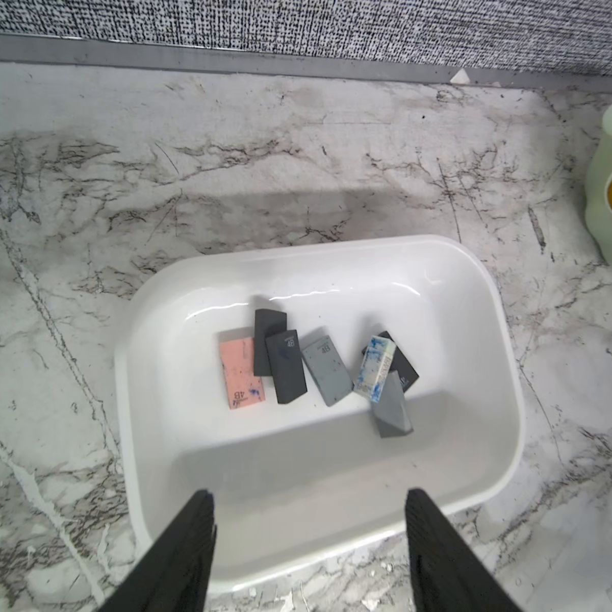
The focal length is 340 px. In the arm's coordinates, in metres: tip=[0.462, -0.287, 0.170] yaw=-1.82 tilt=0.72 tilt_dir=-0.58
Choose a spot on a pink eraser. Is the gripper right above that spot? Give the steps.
Pink eraser: at (244, 385)
Where the gripper would land: (244, 434)
Error right in the picture: about -0.003 m
Error up in the picture: about 0.030 m
Picture right, in the arm's axes = (cos(yaw), sin(yaw)) = (cos(-1.82), sin(-1.82)) = (-0.247, -0.969)
Picture up, in the arm's axes = (-sin(yaw), cos(yaw)) = (0.969, -0.247)
Move = error right * picture right + error up * picture up = -0.003 * (-0.247, -0.969) + 0.030 * (0.969, -0.247) = (0.030, -0.005) m
Goal = tip + move = (0.462, -0.287) + (0.030, -0.005) = (0.492, -0.292) m
Distance to move = sqrt(0.030^2 + (-0.005)^2) = 0.030 m
Lined up (within 0.02 m)? 0.030 >= 0.02, so no
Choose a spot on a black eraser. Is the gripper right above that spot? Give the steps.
Black eraser: at (284, 342)
Where the gripper would land: (244, 434)
Error right in the picture: about 0.024 m
Error up in the picture: about 0.058 m
Picture right, in the arm's axes = (cos(yaw), sin(yaw)) = (cos(-1.82), sin(-1.82)) = (-0.247, -0.969)
Picture up, in the arm's axes = (-sin(yaw), cos(yaw)) = (0.969, -0.247)
Move = error right * picture right + error up * picture up = 0.024 * (-0.247, -0.969) + 0.058 * (0.969, -0.247) = (0.050, -0.038) m
Goal = tip + move = (0.462, -0.287) + (0.050, -0.038) = (0.512, -0.325) m
Distance to move = sqrt(0.050^2 + (-0.038)^2) = 0.063 m
Lined up (within 0.02 m)? 0.063 >= 0.02, so no
